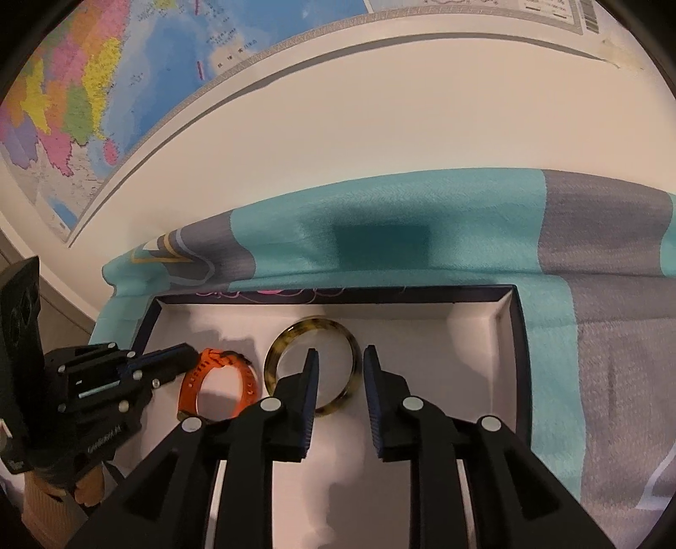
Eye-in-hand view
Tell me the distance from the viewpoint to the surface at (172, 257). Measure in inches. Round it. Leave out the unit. 11
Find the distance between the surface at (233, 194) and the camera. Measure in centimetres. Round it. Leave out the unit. 21
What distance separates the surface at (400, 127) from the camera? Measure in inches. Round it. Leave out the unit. 5
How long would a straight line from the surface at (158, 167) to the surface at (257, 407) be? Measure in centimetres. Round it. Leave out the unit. 25
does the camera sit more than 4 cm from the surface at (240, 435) Yes
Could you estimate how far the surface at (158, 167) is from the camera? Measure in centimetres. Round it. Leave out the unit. 19
